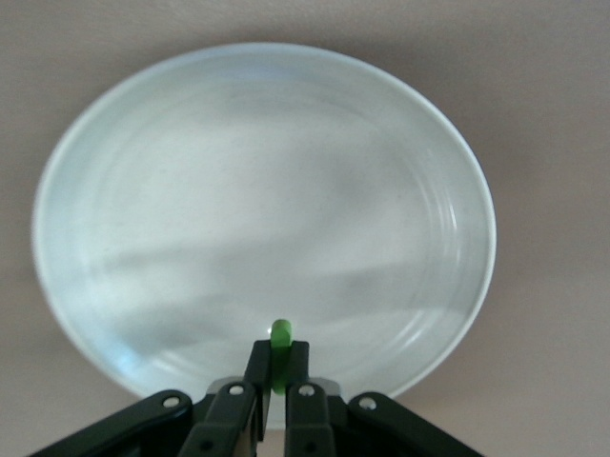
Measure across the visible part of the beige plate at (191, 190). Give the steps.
Real span ≈ 18.5 cm
Edge pixels: (33, 220), (495, 220)
Apparent span = 495 − 33 = 462 px
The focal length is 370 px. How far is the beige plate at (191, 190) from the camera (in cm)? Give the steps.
Distance = focal length × real span ÷ apparent span = 370 × 18.5 ÷ 462 = 14.8 cm
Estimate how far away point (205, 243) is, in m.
0.18
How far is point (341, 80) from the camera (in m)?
0.13
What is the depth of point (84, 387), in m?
0.22
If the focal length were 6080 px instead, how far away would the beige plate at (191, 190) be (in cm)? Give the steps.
Distance = focal length × real span ÷ apparent span = 6080 × 18.5 ÷ 462 = 243.5 cm
